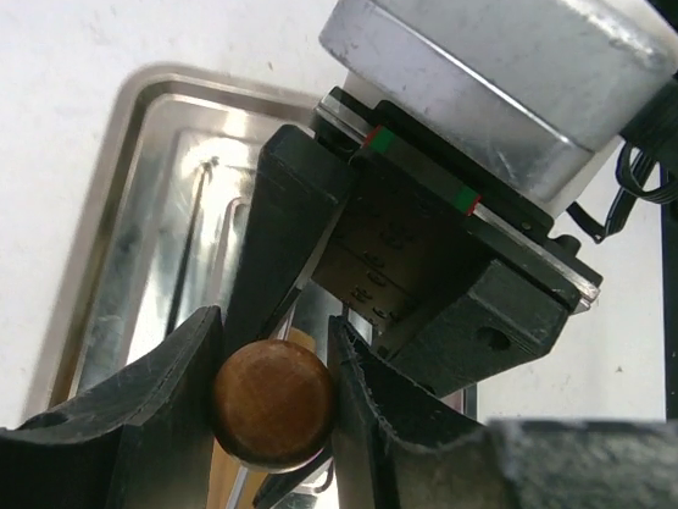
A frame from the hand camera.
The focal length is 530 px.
[INFO] camera depth of the pin seen at (x=272, y=408): 0.10 m
[INFO] point (x=285, y=443) depth: 0.10 m
[INFO] 3D distance between point (x=129, y=212) and point (x=285, y=443): 0.26 m
[INFO] deeper of point (x=129, y=212) and point (x=221, y=0): Point (x=221, y=0)
[INFO] Euclidean the pin seen at (x=272, y=408)–point (x=417, y=327): 0.05 m
[INFO] distance point (x=400, y=322) to point (x=644, y=311): 0.33 m
